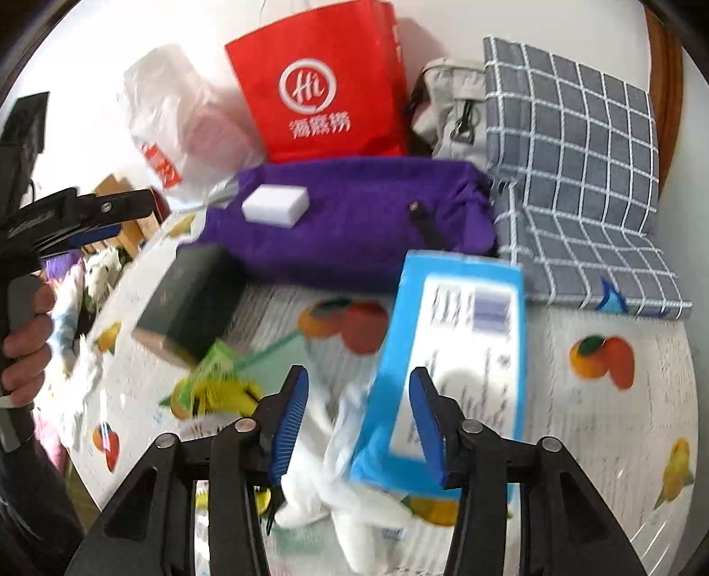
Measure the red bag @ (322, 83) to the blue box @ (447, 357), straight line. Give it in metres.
They're about 0.362 metres apart.
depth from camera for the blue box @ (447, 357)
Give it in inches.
Maybe 5.6 inches.
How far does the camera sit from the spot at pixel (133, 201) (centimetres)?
The depth is 12.3 centimetres.
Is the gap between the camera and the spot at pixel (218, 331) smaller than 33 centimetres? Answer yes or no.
yes
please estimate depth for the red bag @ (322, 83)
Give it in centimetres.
Roughly 29.5 centimetres from the viewpoint.
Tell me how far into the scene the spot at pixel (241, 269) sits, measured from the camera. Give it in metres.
I'd estimate 0.278 metres.
